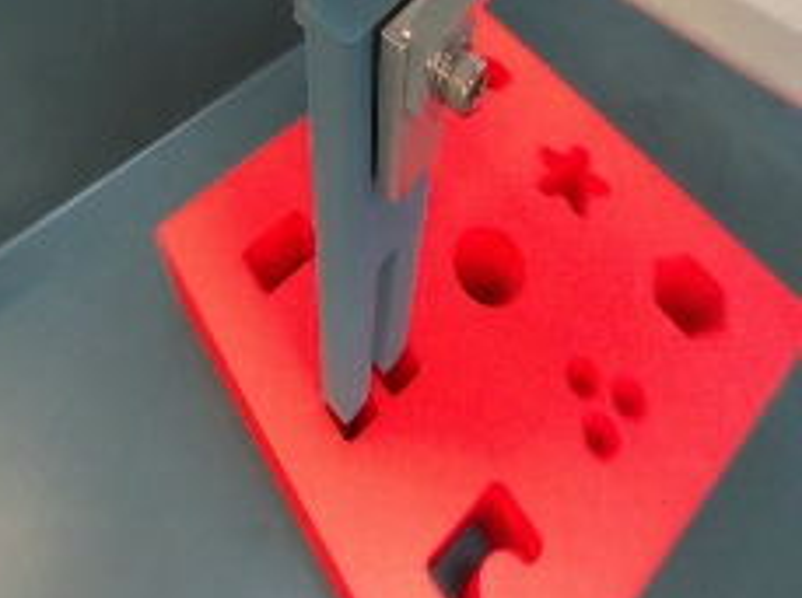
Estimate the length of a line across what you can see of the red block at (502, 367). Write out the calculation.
True size ≈ 23.5 cm
Edges: (287, 493), (726, 238)
Size in pixels = √((726 − 287)² + (493 − 238)²) = 508 px
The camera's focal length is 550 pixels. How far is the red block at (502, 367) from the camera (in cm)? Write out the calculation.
Distance from the camera = focal length × true size ÷ size in pixels = 550 × 23.5 ÷ 508 = 25.4 cm
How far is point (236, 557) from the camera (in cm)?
25.5
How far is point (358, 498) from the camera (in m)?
0.22
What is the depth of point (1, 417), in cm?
28.4
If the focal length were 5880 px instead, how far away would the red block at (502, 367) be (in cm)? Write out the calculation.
Distance from the camera = focal length × true size ÷ size in pixels = 5880 × 23.5 ÷ 508 = 272.0 cm
